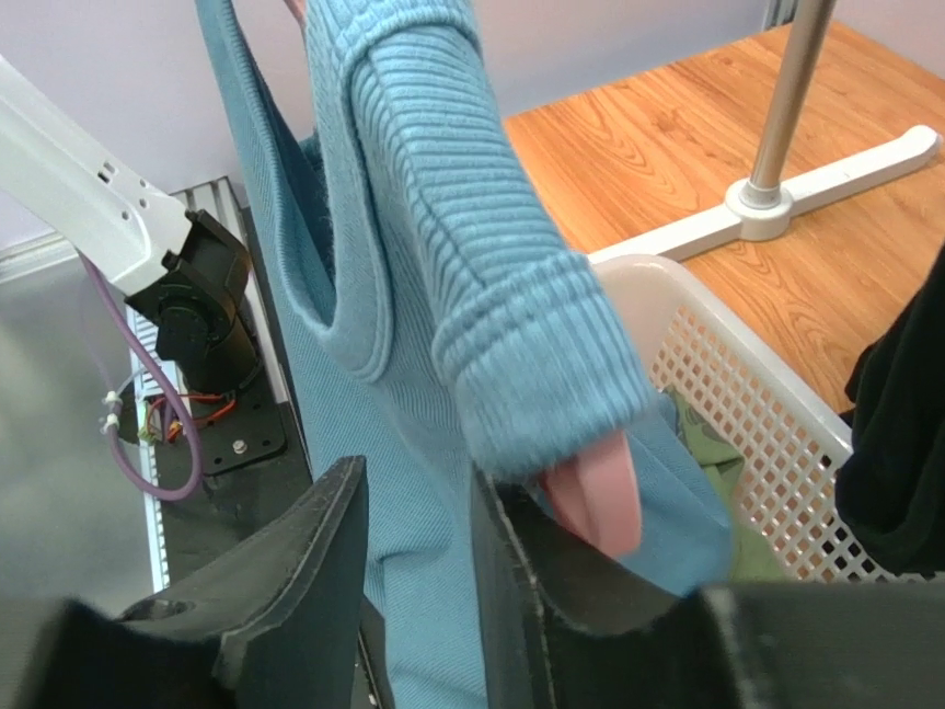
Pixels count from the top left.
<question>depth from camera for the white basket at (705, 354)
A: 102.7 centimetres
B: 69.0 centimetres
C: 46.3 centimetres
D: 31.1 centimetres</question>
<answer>C: 46.3 centimetres</answer>
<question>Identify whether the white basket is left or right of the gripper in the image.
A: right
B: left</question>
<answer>A: right</answer>
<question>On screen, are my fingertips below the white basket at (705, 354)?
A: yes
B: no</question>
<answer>A: yes</answer>
